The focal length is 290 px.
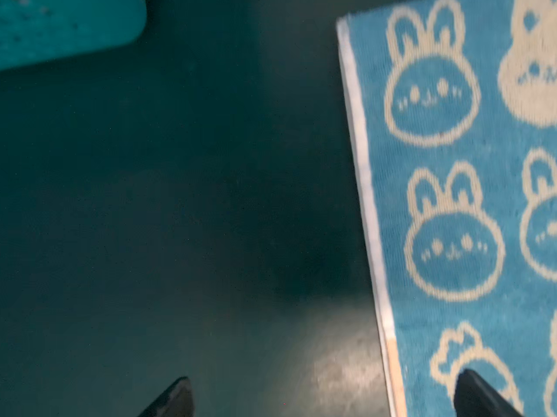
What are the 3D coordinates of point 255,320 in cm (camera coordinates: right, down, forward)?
(-1.2, 6.1, 17.2)

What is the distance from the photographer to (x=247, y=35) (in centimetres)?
17.1

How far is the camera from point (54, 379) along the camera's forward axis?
0.654ft

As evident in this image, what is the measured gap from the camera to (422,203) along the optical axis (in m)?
0.150

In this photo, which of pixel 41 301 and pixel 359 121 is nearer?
pixel 359 121

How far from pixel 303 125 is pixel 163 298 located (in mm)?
125

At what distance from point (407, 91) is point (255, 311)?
0.143 metres

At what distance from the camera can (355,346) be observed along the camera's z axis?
0.522 feet

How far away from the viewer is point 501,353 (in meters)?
0.141

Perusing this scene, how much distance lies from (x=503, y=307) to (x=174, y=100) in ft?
0.704

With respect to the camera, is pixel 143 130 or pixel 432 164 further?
pixel 143 130

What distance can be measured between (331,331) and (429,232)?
0.076 m

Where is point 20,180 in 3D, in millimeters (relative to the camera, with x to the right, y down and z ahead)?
(-153, -16, 203)

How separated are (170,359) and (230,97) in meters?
0.148

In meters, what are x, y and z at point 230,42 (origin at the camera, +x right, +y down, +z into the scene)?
(-0.026, -0.088, 0.173)

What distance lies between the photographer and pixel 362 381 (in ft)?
0.520

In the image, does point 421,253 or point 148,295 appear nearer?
point 421,253

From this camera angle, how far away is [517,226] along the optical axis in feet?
0.456

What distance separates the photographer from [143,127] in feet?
0.608

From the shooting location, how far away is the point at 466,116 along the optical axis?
14.4 centimetres

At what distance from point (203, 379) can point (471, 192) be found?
0.599 ft
